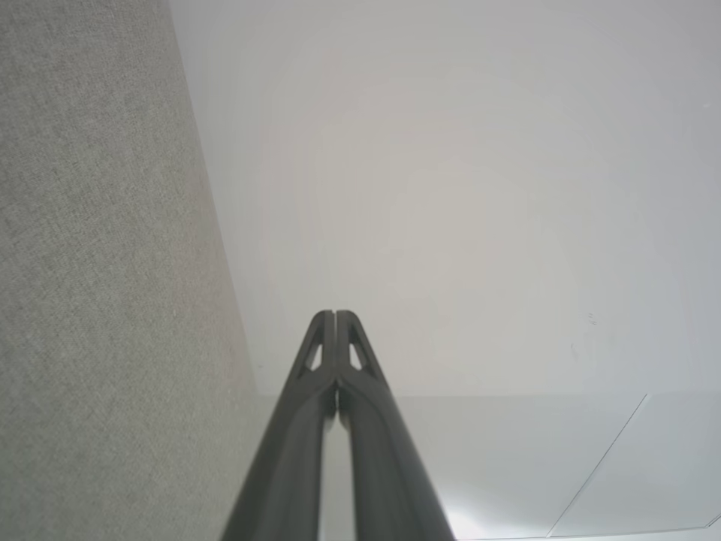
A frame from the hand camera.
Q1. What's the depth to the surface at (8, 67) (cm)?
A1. around 13.2 cm

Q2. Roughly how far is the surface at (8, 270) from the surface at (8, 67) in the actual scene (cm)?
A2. around 8.3 cm

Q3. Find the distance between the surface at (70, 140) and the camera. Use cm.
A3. around 16.7 cm

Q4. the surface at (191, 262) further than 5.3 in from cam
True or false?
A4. true

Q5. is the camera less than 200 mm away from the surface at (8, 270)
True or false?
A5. true

